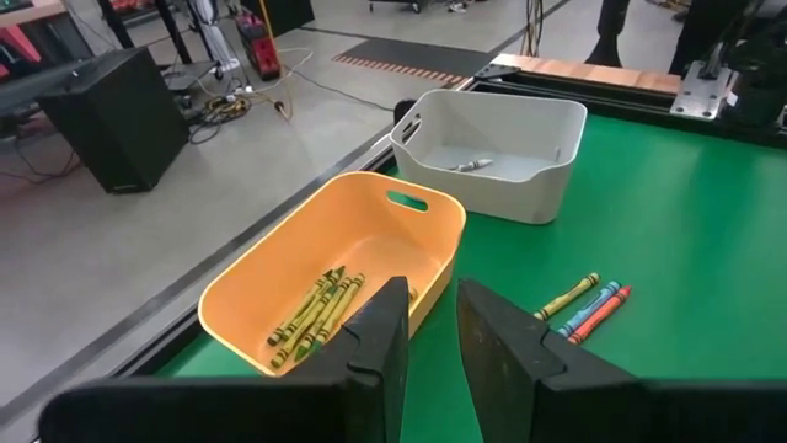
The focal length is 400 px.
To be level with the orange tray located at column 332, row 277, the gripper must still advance 25.3 centimetres.
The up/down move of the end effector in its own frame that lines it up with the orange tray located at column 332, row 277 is 12.6 centimetres down.
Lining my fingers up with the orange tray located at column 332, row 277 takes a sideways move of 7.4 centimetres left.
